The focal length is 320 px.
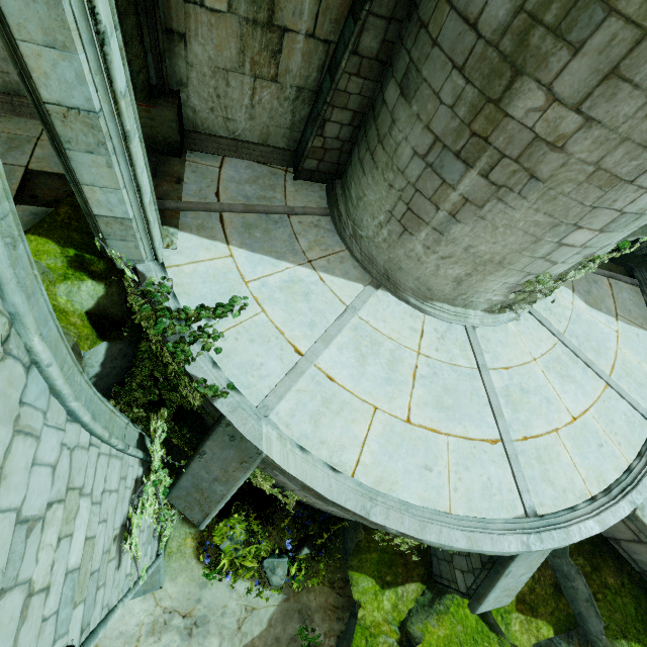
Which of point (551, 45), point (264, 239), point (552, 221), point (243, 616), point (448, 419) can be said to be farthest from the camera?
point (243, 616)

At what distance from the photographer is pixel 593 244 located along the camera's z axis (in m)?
5.42

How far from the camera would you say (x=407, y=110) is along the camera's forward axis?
514 cm

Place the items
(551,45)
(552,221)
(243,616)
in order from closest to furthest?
(551,45) → (552,221) → (243,616)

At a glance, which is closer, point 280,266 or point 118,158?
point 118,158

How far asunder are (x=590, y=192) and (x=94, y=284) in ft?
24.8

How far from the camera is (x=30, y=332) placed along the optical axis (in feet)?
5.85

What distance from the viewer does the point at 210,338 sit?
201 inches

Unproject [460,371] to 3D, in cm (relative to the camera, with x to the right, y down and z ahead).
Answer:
(280, 98, 661)

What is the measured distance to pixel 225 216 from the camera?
21.9 feet

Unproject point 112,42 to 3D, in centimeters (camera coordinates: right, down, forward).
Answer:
(-203, -270, 312)

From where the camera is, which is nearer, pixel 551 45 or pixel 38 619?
pixel 38 619

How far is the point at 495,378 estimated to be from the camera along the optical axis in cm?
679

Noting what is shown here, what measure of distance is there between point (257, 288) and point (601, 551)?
9.12m

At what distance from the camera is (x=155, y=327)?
16.2 feet

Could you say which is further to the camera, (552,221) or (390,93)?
(390,93)

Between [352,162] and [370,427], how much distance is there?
5545 mm

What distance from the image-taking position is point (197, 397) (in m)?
4.96

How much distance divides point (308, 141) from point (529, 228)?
4.63m

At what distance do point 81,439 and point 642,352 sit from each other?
12016 mm

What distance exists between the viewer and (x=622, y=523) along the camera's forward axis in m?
6.57

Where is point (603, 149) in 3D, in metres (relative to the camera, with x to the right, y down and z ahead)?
(3.40, -2.12, 3.93)

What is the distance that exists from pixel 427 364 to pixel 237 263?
4.23 m
